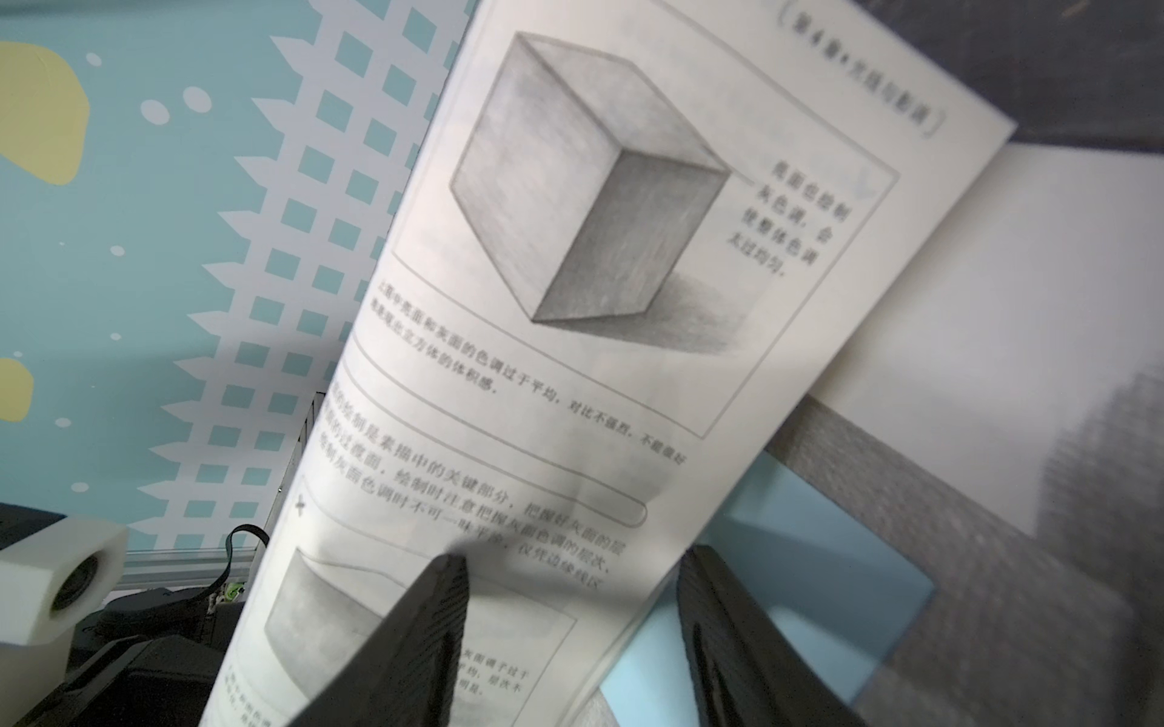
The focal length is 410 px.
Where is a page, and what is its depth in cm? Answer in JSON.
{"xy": [689, 175], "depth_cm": 7.1}
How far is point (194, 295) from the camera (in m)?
0.468
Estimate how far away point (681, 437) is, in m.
0.094
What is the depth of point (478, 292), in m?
0.081
